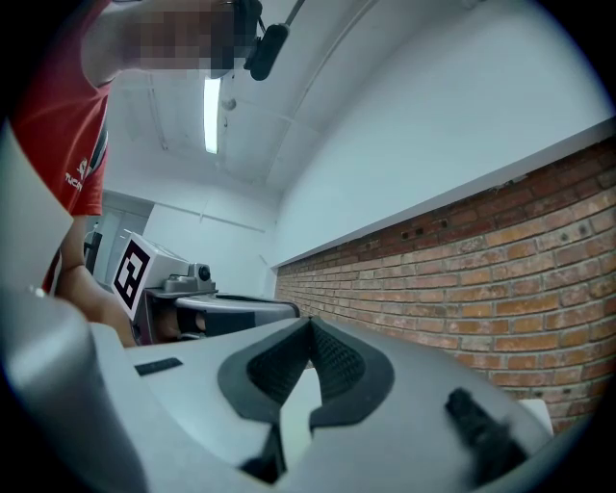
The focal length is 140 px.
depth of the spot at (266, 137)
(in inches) ~77.9 in
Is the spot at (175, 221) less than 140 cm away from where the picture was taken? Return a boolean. false
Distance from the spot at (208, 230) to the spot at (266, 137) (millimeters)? ~1903 mm
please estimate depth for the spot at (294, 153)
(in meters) ~2.197 m
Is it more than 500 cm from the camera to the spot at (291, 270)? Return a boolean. false
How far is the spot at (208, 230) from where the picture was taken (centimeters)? ~233.1 cm
